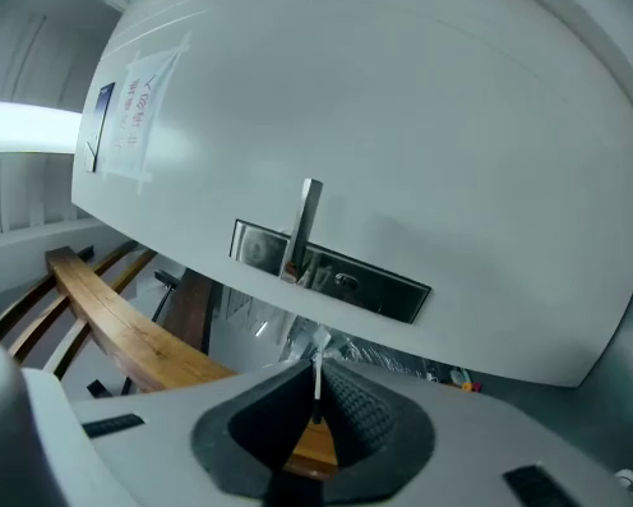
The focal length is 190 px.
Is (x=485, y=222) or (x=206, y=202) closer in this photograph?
(x=485, y=222)

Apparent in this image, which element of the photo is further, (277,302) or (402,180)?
(277,302)

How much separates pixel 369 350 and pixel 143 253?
1.514 metres

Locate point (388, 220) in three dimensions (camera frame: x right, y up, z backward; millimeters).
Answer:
(107, 50, -277)

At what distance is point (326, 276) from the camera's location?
305 millimetres

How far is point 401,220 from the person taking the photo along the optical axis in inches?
10.77

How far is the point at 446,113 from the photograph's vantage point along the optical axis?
0.741 ft

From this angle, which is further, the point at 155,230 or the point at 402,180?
the point at 155,230

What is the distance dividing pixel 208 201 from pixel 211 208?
15 mm

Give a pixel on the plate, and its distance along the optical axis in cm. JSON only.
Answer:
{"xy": [333, 280], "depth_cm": 30.4}

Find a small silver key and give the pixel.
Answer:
(317, 372)

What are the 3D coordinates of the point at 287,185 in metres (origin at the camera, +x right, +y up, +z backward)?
(-0.044, 0.105, -0.292)

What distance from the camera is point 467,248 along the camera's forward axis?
26.3 cm

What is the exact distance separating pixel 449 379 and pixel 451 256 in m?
1.053

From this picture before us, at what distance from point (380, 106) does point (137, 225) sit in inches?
21.89

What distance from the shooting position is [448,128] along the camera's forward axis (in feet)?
0.757

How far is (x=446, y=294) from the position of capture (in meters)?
0.284

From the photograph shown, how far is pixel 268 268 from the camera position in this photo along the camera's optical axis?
32.0cm

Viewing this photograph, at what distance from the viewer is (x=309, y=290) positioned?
0.322 m
